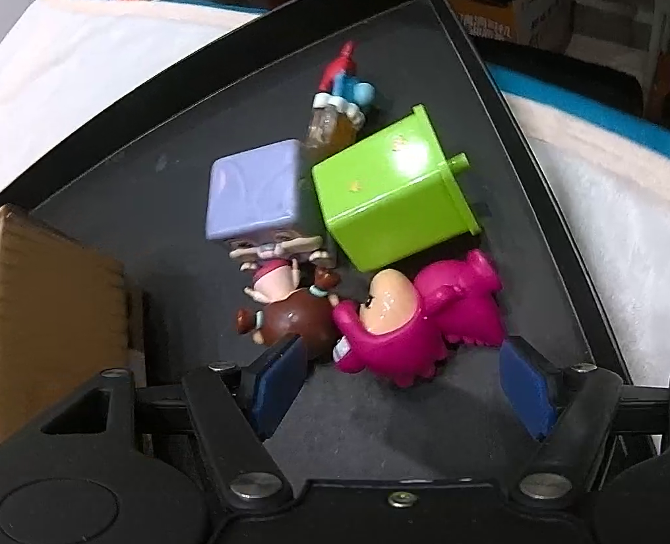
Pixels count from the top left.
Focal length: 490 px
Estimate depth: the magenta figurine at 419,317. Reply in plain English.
It's about 0.162 meters away.
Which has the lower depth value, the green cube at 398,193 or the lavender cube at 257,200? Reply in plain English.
It's the green cube.
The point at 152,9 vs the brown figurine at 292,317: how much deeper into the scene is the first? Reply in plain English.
Looks like 0.173 meters.
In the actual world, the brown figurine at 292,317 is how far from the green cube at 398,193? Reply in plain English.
~0.062 meters
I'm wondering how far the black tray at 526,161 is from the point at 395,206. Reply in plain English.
Around 0.052 meters, point to point.
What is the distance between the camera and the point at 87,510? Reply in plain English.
It's about 0.052 meters away.
